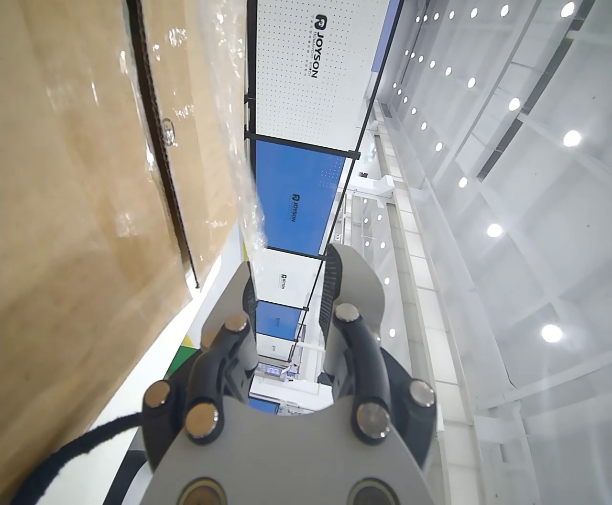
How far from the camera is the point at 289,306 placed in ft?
13.726

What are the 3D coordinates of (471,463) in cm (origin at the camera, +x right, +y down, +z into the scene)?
(278.5, 332.3, 343.8)

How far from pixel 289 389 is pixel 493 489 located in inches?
153.22

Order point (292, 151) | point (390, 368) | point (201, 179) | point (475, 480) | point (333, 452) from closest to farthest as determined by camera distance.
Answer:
point (333, 452) → point (390, 368) → point (201, 179) → point (292, 151) → point (475, 480)

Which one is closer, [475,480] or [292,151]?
[292,151]

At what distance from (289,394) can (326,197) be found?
4677mm

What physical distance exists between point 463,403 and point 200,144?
5.477 metres

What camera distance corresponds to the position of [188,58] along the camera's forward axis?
103mm

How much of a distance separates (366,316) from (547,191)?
15.928ft

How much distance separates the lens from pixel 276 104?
2.036 m

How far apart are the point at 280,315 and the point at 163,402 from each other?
178.28 inches

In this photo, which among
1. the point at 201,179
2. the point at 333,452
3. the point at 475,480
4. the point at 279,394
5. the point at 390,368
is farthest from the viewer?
the point at 279,394

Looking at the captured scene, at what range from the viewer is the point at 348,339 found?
7.6cm

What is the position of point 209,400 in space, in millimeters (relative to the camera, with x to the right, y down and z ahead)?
(-24, 39, 61)

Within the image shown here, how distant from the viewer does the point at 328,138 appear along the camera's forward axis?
2.136 meters

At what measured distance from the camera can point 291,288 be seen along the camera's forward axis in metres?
3.855

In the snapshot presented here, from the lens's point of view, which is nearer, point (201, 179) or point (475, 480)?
point (201, 179)

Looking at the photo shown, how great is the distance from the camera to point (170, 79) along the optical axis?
0.314 ft

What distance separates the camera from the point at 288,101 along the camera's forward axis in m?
1.996

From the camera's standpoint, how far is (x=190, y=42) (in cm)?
10.0

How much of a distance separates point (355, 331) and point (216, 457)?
0.050 m

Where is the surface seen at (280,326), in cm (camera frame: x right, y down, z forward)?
(-39.1, 146.5, 470.4)

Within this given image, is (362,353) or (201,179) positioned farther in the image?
(201,179)
